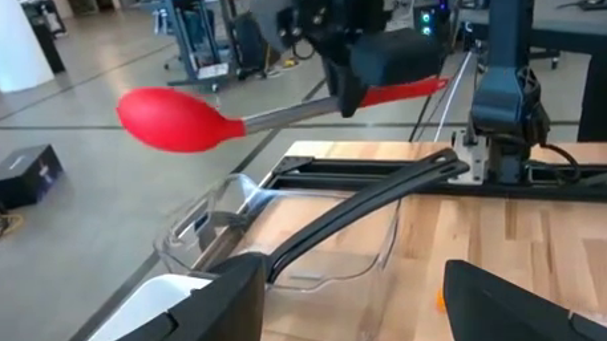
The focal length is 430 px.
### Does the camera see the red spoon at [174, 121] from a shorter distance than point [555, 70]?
yes

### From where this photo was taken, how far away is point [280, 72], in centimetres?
457.2cm

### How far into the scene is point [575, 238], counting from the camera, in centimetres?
51.0cm

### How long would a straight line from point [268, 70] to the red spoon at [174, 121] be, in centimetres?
441.3cm

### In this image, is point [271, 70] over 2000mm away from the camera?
yes

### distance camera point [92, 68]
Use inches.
224.2in

